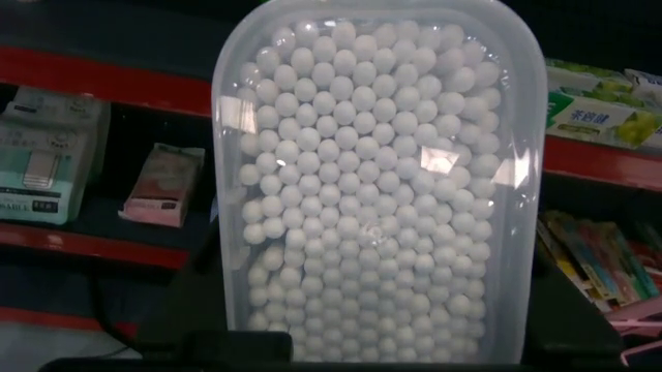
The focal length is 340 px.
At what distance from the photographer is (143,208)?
68.4 cm

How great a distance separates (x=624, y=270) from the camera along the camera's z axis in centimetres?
75.9

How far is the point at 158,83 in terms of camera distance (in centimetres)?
35.6

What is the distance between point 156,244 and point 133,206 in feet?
0.310

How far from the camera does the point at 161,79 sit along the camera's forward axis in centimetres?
35.5

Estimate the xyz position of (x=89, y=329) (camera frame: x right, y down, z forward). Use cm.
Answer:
(-63.6, 37.9, 90.6)

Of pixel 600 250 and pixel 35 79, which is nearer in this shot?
pixel 35 79

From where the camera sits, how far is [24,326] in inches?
35.86

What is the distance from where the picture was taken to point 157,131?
0.823 m

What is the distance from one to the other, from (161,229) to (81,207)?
7.16 inches

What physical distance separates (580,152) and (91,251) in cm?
82.3

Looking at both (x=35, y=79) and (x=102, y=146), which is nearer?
(x=35, y=79)

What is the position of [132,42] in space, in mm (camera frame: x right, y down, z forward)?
(-215, -159, 373)

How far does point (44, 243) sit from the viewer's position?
66.4 centimetres

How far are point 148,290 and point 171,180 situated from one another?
0.411 metres

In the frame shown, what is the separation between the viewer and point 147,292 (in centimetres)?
94.8

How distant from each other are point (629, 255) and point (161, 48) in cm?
102.6

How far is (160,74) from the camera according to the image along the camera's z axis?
0.354 metres

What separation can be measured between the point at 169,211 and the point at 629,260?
102.3cm

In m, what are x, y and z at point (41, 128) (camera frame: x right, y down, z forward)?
(-0.585, -0.120, 0.694)

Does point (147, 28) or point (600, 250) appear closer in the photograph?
point (147, 28)
